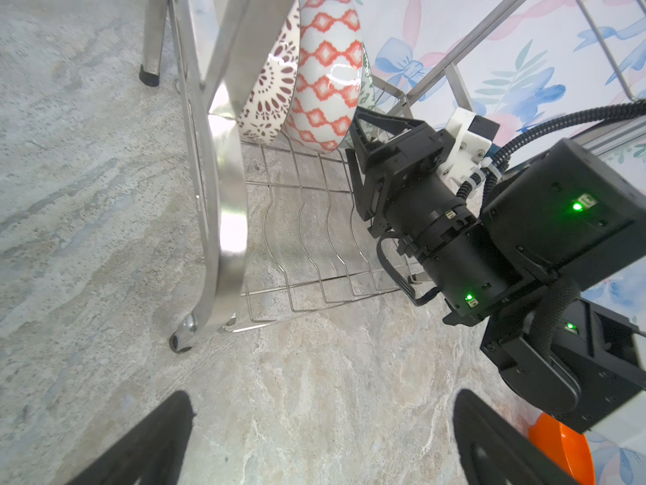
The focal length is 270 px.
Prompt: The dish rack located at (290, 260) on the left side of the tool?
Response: yes

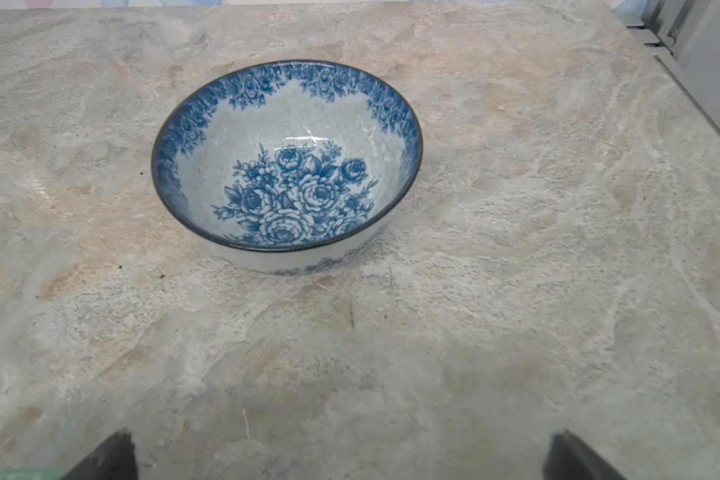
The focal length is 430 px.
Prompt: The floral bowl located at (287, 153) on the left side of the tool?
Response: yes

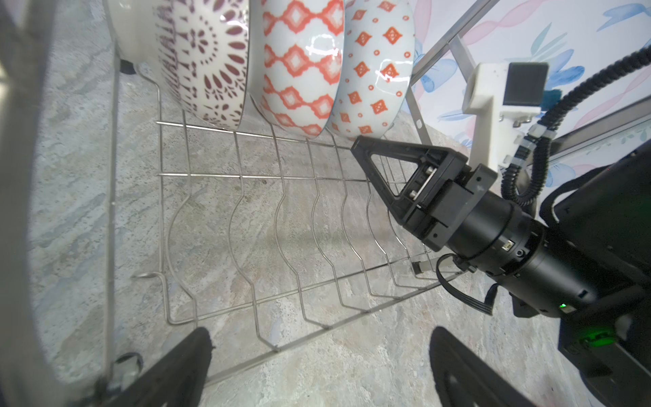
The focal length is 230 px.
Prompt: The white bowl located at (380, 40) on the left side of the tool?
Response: no

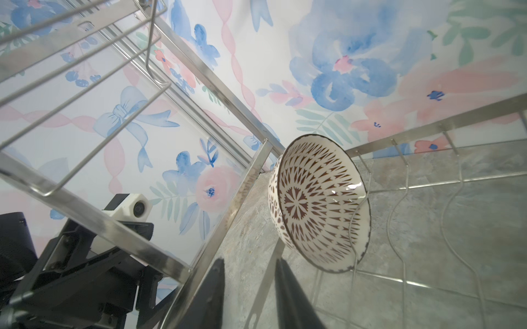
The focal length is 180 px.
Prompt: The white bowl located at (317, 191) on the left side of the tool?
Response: no

